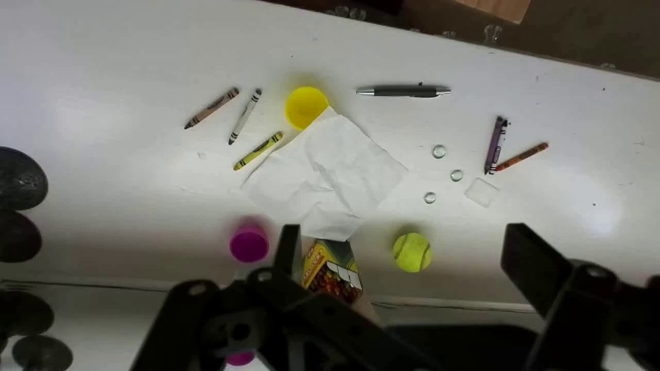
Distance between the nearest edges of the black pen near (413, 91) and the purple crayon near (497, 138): 9.2 centimeters
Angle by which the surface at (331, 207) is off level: 11°
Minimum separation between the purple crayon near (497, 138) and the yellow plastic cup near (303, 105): 26.4 centimeters
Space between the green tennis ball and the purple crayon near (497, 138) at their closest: 14.3 centimeters
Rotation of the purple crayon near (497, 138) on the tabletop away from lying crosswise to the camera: 86°
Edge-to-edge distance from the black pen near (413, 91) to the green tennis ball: 22.4 centimeters
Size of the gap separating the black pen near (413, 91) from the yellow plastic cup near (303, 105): 4.8 centimeters
